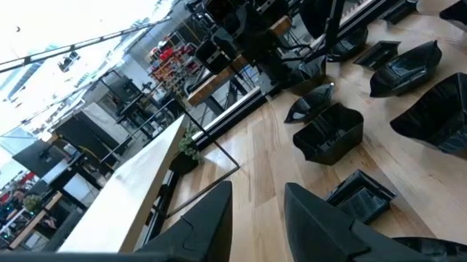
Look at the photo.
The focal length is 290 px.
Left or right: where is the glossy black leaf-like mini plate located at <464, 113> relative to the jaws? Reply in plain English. Hmm, right.
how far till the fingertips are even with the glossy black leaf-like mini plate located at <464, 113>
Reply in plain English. That'd be 20.3 centimetres.
